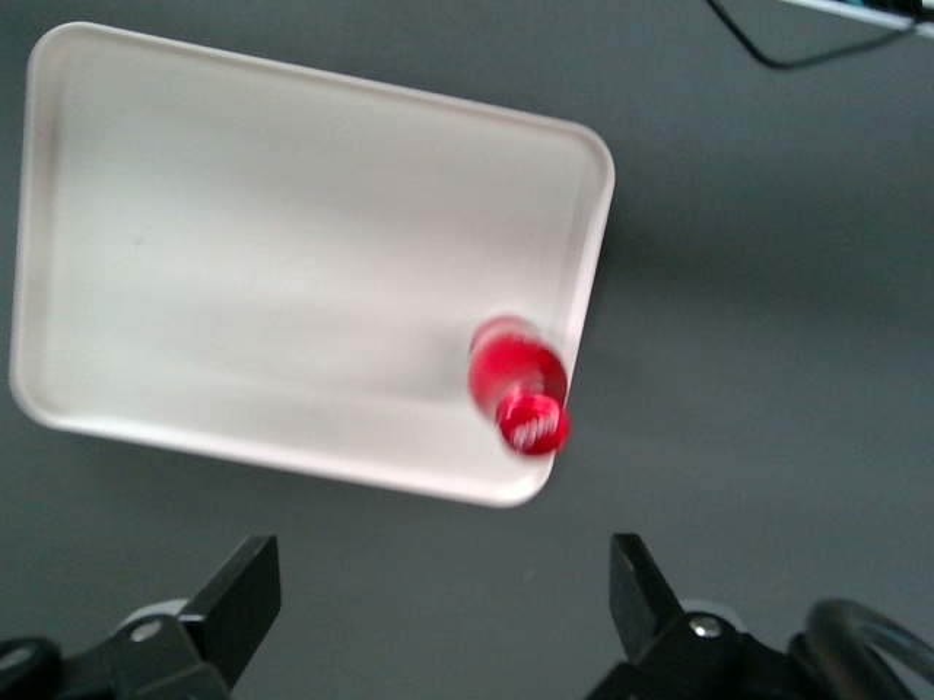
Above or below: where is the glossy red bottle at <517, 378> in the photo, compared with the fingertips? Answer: In the photo, the glossy red bottle at <517, 378> is above the fingertips.
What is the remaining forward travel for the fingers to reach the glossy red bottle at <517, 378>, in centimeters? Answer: Estimated 13.4 cm.
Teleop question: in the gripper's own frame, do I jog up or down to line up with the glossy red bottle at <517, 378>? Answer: It's up.
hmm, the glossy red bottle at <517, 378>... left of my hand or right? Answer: I'd say right.
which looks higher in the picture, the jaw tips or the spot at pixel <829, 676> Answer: In the picture, the jaw tips appear higher than the spot at pixel <829, 676>.
